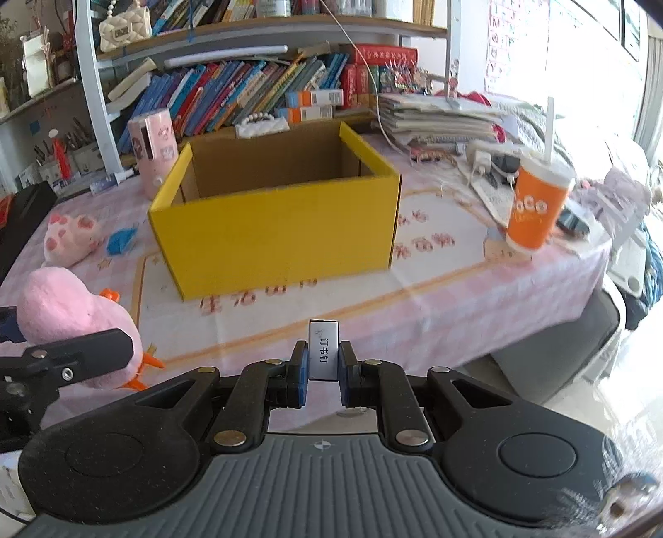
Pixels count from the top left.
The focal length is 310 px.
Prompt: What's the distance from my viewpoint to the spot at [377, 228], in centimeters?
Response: approx. 31.2 centimeters

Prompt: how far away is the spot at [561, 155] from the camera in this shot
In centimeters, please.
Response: approx. 102.9 centimeters

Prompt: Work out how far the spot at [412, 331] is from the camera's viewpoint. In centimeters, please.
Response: approx. 31.0 centimeters

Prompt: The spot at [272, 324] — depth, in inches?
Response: approx. 11.8 inches

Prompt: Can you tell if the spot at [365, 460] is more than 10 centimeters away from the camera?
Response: no

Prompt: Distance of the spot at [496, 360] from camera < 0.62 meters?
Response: no

